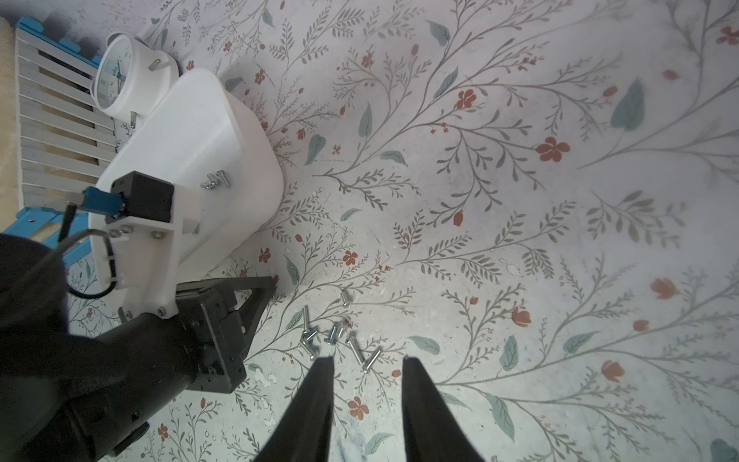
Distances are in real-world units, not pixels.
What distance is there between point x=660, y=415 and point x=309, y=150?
Approximately 12.7 in.
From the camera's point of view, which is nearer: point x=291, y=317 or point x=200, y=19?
Point x=291, y=317.
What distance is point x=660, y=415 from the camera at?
Approximately 6.1 in.
